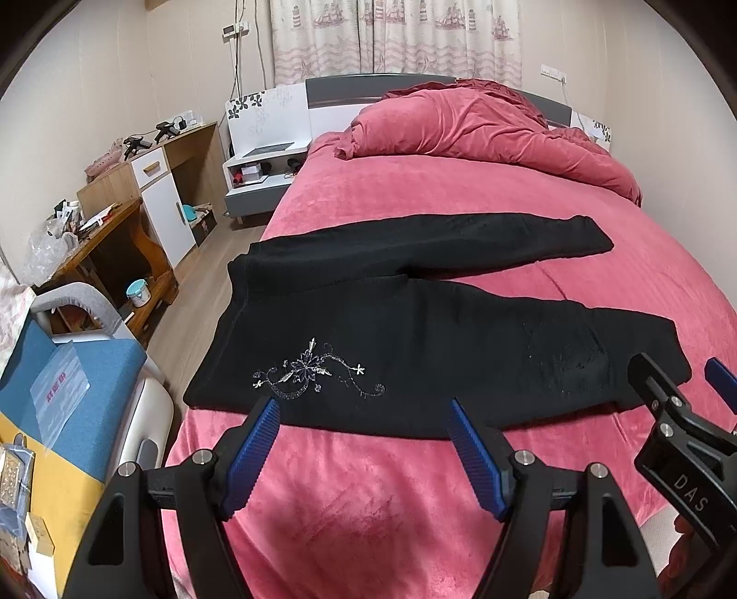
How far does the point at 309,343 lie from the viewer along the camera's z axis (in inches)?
13.31

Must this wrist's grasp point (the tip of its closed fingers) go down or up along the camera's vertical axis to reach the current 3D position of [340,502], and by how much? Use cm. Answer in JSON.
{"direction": "down", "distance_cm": 13.5}

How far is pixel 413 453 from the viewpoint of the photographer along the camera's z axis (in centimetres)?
26.3

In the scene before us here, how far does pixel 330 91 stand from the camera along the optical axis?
129.3 centimetres

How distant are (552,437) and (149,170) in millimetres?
1680

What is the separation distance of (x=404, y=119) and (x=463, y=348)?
1.01 m

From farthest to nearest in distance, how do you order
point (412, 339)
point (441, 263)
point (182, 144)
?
point (182, 144)
point (441, 263)
point (412, 339)

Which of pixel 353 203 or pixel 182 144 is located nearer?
pixel 353 203

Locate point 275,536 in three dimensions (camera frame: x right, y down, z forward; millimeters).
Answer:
(-84, 202, 204)

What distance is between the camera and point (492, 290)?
40.9 cm

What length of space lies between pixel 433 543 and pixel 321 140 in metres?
1.71

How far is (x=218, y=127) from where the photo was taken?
1468 mm

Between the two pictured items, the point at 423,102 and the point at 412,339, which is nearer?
the point at 412,339

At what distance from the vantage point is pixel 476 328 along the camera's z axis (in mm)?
345

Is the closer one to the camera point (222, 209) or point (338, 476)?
point (338, 476)

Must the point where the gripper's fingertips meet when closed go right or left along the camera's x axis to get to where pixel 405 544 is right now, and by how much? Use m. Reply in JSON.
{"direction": "right", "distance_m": 0.038}

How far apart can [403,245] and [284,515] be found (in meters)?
0.39

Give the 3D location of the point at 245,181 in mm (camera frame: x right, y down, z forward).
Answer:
(-743, -889, 1520)

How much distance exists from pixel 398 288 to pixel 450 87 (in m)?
1.58

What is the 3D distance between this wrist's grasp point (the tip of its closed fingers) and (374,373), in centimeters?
18.3

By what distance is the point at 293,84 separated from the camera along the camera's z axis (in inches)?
49.78

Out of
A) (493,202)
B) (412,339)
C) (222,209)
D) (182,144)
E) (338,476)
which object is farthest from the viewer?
(222,209)

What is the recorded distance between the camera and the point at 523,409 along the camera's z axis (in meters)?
0.27

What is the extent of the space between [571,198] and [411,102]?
2.462 ft

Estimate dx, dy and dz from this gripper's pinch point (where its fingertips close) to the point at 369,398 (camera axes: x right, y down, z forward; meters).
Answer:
(0.007, 0.044, 0.162)

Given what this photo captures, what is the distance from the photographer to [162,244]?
1142mm

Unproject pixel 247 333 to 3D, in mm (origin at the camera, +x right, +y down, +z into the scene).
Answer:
(-162, 15, 374)
